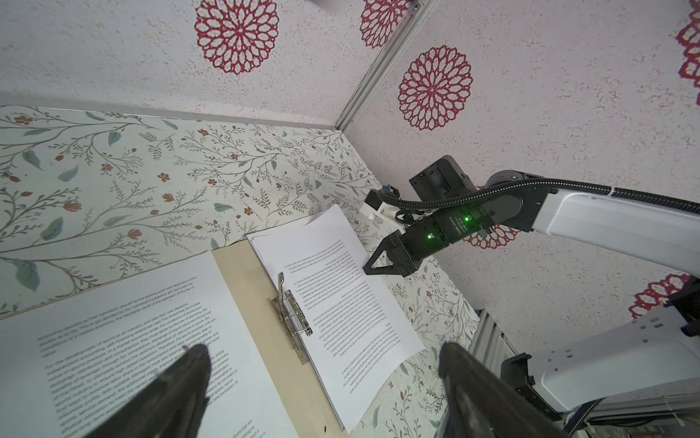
Input: can u tell if the tan folder at pixel (304, 400) is left or right of gripper
Output: left
Input: Along the gripper's forward direction, how far do the fingertips have left to the tan folder at pixel (304, 400) (cm)?
Output: 13.1
Input: Determine the vertical component, in the gripper camera image, of the tan folder at pixel (304, 400)'s offset from the gripper's pointing line. (in cm)
Output: down 26.9
